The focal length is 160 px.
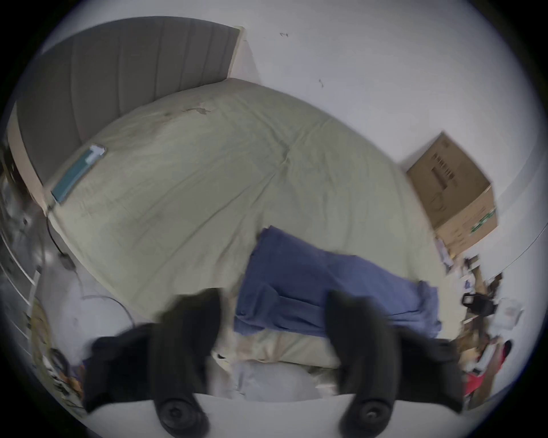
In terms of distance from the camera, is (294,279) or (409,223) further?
(409,223)

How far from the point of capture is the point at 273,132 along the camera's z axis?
439 mm

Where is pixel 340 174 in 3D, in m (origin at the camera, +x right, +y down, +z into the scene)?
(0.194, -0.134, 0.442)

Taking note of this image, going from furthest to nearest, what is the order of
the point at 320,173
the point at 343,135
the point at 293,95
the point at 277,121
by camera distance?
the point at 293,95 > the point at 343,135 > the point at 277,121 > the point at 320,173

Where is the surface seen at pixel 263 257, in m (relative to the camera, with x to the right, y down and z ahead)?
(-0.015, 0.053, 0.220)

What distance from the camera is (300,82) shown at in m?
0.768

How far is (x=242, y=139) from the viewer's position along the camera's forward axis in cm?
36.6

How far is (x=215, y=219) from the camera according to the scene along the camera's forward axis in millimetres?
230

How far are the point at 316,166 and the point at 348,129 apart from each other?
670 mm

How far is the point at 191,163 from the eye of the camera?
0.892ft

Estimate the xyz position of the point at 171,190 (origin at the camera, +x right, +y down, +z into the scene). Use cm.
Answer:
(-16.8, -4.8, 22.8)

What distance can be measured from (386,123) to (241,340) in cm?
129.8

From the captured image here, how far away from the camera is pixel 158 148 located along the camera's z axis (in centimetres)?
26.3

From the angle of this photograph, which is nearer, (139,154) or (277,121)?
(139,154)

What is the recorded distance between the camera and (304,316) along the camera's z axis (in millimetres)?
186

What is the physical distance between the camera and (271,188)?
0.307 metres

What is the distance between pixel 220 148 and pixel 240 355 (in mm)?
372

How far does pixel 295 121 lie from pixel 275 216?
47.6cm

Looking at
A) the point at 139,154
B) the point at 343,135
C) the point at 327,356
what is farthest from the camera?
the point at 343,135

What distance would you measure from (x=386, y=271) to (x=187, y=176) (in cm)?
45.7

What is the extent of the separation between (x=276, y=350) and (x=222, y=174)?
0.961 feet

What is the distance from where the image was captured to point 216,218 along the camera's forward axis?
23.2 centimetres

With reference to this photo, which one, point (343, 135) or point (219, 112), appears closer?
point (219, 112)
